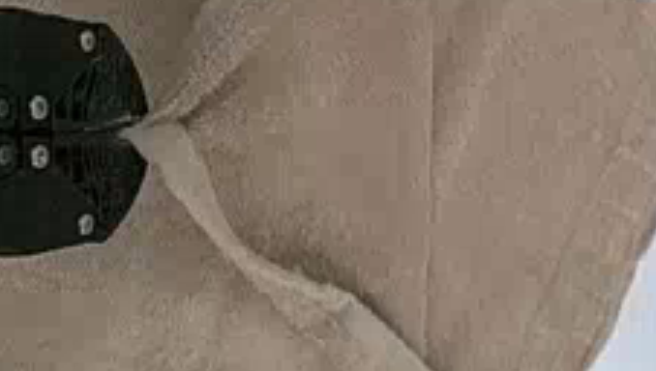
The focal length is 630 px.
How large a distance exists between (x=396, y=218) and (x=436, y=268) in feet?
0.142

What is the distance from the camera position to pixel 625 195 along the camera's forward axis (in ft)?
1.281

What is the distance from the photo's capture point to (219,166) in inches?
11.13

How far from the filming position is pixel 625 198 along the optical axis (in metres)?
0.391

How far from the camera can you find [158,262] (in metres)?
0.285

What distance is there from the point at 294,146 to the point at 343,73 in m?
0.041

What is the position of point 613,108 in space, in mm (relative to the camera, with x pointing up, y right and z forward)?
(46, 172, 367)

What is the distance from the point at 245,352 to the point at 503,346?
0.514 feet

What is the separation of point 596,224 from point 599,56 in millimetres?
105

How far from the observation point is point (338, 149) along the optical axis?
0.303 meters

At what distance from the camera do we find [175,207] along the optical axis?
0.279 m

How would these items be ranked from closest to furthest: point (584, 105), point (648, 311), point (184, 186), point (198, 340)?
point (184, 186)
point (198, 340)
point (584, 105)
point (648, 311)

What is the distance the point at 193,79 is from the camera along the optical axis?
10.41 inches

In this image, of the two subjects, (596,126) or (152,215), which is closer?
(152,215)

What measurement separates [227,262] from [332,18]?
0.399 feet

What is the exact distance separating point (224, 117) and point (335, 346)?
4.95 inches

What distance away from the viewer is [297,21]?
0.279 m

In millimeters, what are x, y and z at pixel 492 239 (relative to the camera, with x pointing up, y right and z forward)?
(-30, 93, 356)

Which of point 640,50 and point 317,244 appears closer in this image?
point 317,244

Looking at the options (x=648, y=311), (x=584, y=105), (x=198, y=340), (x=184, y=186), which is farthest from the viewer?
(x=648, y=311)

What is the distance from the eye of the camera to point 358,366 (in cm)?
32.5

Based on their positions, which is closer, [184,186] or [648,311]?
[184,186]

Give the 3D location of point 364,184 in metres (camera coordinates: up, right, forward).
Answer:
(0.001, 0.018, 0.312)
